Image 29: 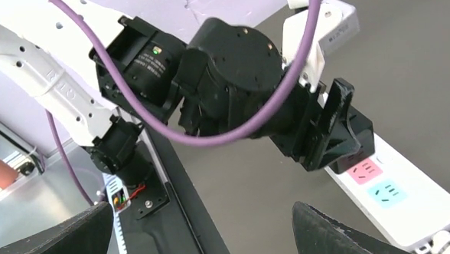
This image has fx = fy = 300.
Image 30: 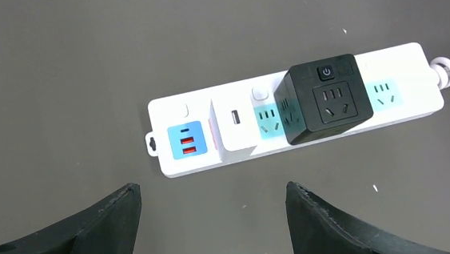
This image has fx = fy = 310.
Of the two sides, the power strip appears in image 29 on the right.
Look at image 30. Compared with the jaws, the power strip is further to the right in the image.
